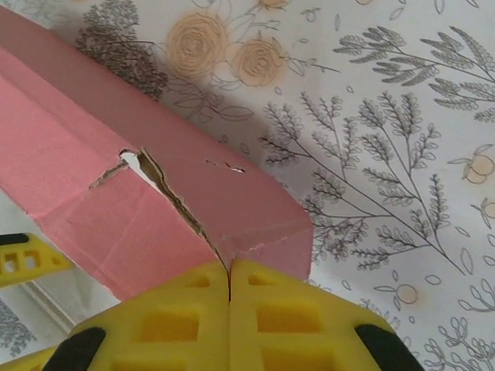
In the eye-in-hand camera, the up/down gap between the gripper's aim and the paper box at (38, 114) is 0.026 m up.
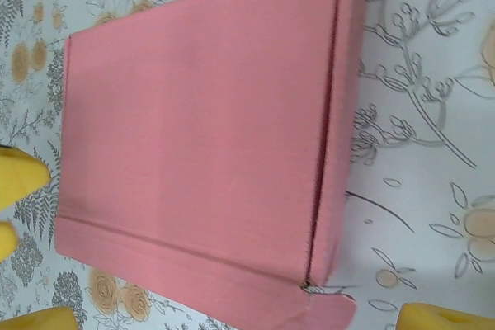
In the eye-in-hand camera, the up/down gap between the gripper's aim and the paper box at (208, 117) is 0.041 m up.
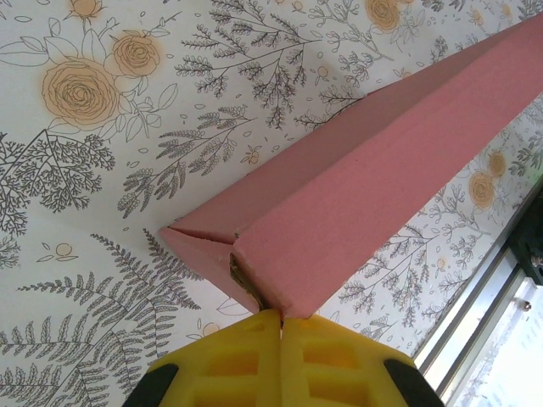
In the eye-in-hand camera, the up/down gap between the gripper's aim and the paper box at (306, 218) is 0.023 m up.
